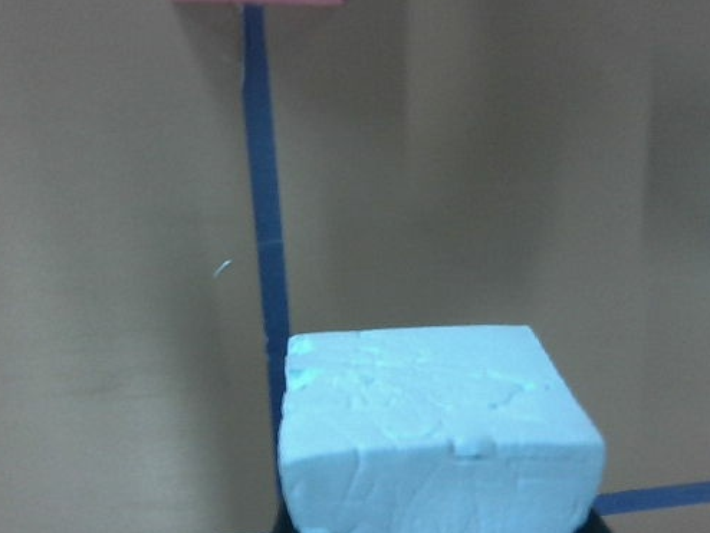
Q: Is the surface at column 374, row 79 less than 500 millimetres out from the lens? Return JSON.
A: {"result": true}
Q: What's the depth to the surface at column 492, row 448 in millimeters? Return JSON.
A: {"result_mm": 121}
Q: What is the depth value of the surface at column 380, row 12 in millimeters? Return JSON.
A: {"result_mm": 231}
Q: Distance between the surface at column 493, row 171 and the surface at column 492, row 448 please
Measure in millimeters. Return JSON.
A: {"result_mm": 143}
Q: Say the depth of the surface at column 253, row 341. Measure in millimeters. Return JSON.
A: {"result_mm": 252}
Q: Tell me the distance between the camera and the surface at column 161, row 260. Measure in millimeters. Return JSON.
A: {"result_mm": 245}
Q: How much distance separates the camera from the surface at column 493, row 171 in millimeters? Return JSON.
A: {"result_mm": 244}
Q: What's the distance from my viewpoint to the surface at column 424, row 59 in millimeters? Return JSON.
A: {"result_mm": 235}
